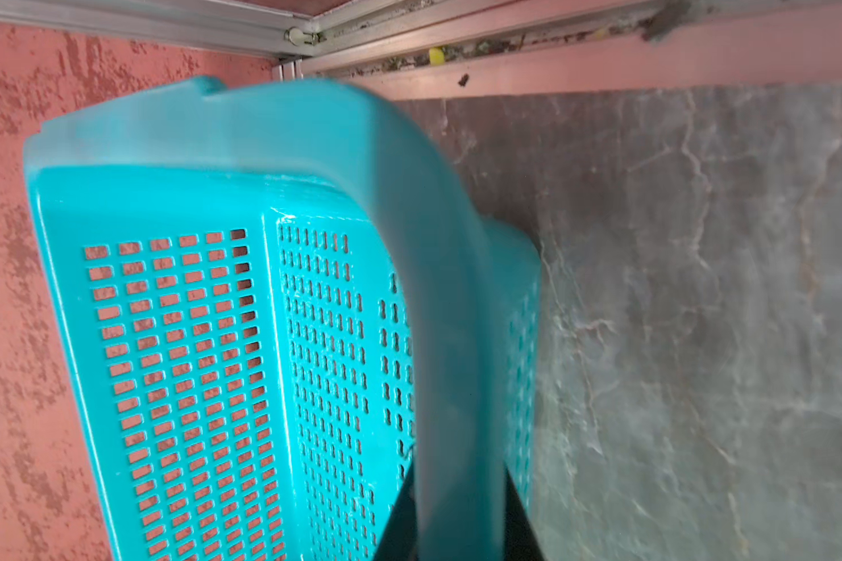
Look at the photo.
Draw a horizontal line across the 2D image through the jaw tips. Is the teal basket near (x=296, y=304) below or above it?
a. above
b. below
a
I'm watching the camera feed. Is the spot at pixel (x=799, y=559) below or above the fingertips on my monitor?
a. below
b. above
a
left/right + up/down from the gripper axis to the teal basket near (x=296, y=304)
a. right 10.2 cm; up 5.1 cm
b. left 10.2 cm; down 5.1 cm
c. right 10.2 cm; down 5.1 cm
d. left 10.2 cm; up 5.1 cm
b
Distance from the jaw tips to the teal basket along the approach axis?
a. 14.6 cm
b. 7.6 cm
a
